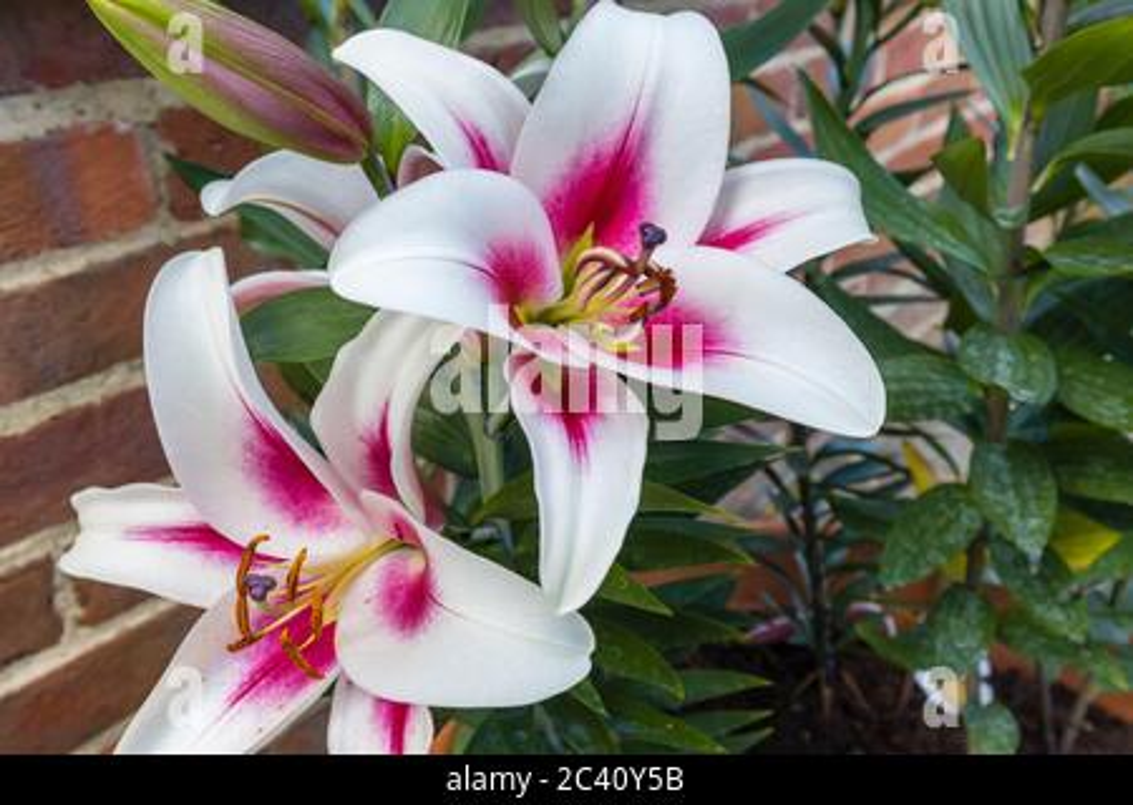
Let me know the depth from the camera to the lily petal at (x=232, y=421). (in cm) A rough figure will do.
Roughly 61 cm.
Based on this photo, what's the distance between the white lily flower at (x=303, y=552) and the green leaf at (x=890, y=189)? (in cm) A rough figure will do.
Straight line: 29 cm.
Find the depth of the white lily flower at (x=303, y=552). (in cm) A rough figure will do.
The camera is 61 cm from the white lily flower at (x=303, y=552).
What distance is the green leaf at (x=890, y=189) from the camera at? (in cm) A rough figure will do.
It's roughly 75 cm from the lens.
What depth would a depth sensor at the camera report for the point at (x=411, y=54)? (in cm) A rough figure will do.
Roughly 58 cm from the viewpoint.
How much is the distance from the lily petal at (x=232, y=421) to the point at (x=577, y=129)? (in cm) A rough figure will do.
That's roughly 15 cm.
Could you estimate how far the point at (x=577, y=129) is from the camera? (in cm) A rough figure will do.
Roughly 59 cm.
